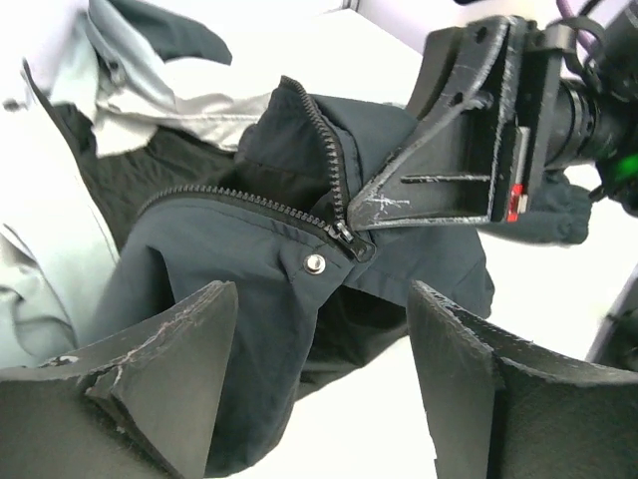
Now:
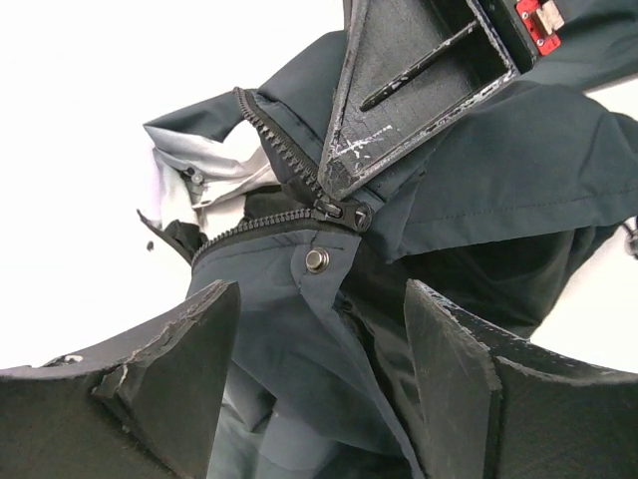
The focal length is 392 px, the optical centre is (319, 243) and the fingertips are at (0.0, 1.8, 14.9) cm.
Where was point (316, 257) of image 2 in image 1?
[319, 263]
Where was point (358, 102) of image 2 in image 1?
[401, 174]
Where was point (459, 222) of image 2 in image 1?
[384, 278]
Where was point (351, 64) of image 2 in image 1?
[415, 149]
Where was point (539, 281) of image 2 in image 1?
[381, 337]
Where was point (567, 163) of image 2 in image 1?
[454, 275]
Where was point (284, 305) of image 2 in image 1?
[260, 282]
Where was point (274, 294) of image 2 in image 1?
[261, 271]
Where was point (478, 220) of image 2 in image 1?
[394, 283]
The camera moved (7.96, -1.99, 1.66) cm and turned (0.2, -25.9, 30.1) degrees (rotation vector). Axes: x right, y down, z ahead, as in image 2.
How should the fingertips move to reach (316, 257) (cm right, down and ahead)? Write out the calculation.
Match in image 1: (319, 263)
Lens distortion: small
With the camera's turn undone = (319, 263) rotated by (-0.2, 25.9, -30.1) degrees = (513, 214)
Parallax in x = 513 - 316 = 197 px
Pixels from centre = 513 - 319 = 194 px
Depth = (focal length * move right - pixels from centre * move ahead) / parallax = (392 * 7.96 - 194 * 1.66) / 197 = (3120.32 - 322.04) / 197 = 2798.28 / 197 = 14.2 cm
Right of the camera = (x - centre x) * depth / focal length = (316 - 319) * 14.2 / 392 = -0.1 cm
Down from the camera = (y - centre y) * depth / focal length = (257 - 243) * 14.2 / 392 = 0.5 cm
From the fingertips = (right, down, depth) - fingertips = (-0.1, 0.5, 14.2) - (0.0, 1.8, 14.9) = (-0.1, -1.3, -0.7) cm
If I closed now, would that point be between the fingertips? maybe
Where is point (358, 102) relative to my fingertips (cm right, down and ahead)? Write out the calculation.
Match in image 1: (401, 174)
Lens distortion: small
With the camera's turn undone = (401, 174) rotated by (-0.2, 25.9, -30.1) degrees = (550, 72)
Parallax in x = 550 - 358 = 192 px
Pixels from centre = 550 - 319 = 231 px
Depth = (focal length * move right - pixels from centre * move ahead) / parallax = (392 * 7.96 - 231 * 1.66) / 192 = (3120.32 - 383.46) / 192 = 2736.86 / 192 = 14.3 cm
Right of the camera = (x - centre x) * depth / focal length = (358 - 319) * 14.3 / 392 = 1.4 cm
Down from the camera = (y - centre y) * depth / focal length = (102 - 243) * 14.3 / 392 = -5.1 cm
From the fingertips = (right, down, depth) - fingertips = (1.4, -5.1, 14.3) - (0.0, 1.8, 14.9) = (1.4, -6.9, -0.6) cm
If I closed now, would that point be between the fingertips? no
